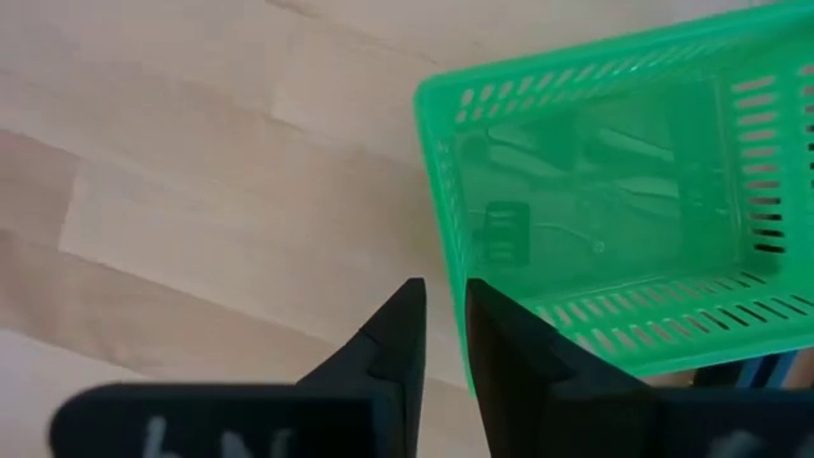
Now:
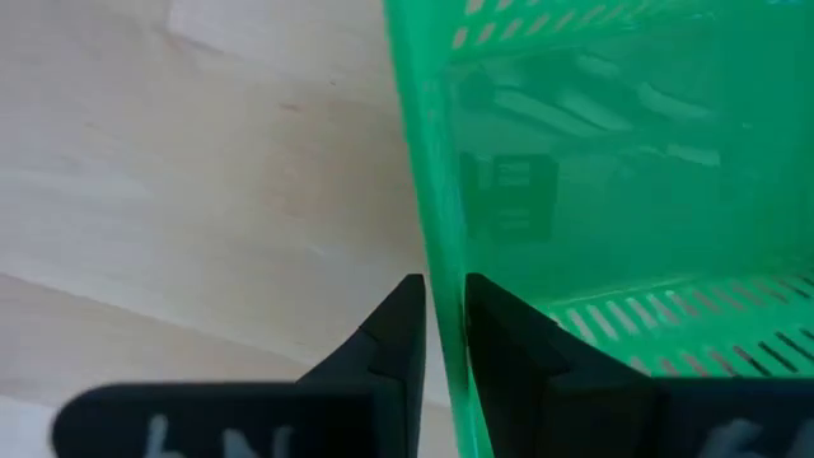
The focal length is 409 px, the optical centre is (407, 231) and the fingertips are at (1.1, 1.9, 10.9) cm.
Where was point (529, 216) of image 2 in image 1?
[512, 246]
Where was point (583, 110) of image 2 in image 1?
[556, 158]
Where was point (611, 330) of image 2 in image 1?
[585, 316]
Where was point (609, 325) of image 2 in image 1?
[584, 313]
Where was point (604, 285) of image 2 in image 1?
[578, 287]
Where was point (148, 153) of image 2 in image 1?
[248, 195]
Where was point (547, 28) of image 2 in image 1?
[520, 107]
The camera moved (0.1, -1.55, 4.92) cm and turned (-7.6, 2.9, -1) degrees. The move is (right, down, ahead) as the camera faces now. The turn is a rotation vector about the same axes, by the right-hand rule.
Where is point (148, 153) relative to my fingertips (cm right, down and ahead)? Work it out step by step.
Same point in image 1: (248, 195)
Lens distortion: small
Corrected for the turn = (248, 195) rotated by (7.6, -2.9, 1) degrees = (221, 135)
Parallax in x = 221 - 148 = 73 px
Pixels from centre = 221 - 407 = -186 px
Depth = (focal length · move right - pixels from centre · move ahead) / parallax = (409 · 0.1 - (-186) · 4.92) / 73 = (40.9 - (-915.12)) / 73 = 956.02 / 73 = 13.1 cm
Right of the camera = (x - centre x) · depth / focal length = (148 - 407) · 13.1 / 409 = -8.3 cm
Down from the camera = (y - centre y) · depth / focal length = (153 - 231) · 13.1 / 409 = -2.5 cm
From the fingertips = (right, down, depth) - fingertips = (-8.3, -2.5, 13.1) - (1.1, 1.9, 10.9) = (-9.4, -4.4, 2.2) cm
Would the fingertips close on that exact spot? no
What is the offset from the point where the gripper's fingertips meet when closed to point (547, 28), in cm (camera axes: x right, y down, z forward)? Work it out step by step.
Same point in image 1: (520, 107)
Lens distortion: small
Corrected for the turn = (520, 107) rotated by (7.6, -2.9, 1) degrees = (506, 49)
Parallax in x = 506 - 547 = -41 px
Pixels from centre = 506 - 407 = 99 px
Depth = (focal length · move right - pixels from centre · move ahead) / parallax = (409 · 0.1 - 99 · 4.92) / (-41) = (40.9 - 487.08) / (-41) = -446.18 / (-41) = 10.9 cm
Right of the camera = (x - centre x) · depth / focal length = (547 - 407) · 10.9 / 409 = 3.7 cm
Down from the camera = (y - centre y) · depth / focal length = (28 - 231) · 10.9 / 409 = -5.4 cm
From the fingertips = (right, down, depth) - fingertips = (3.7, -5.4, 10.9) - (1.1, 1.9, 10.9) = (2.6, -7.3, 0.0) cm
Would the fingertips close on that exact spot? no
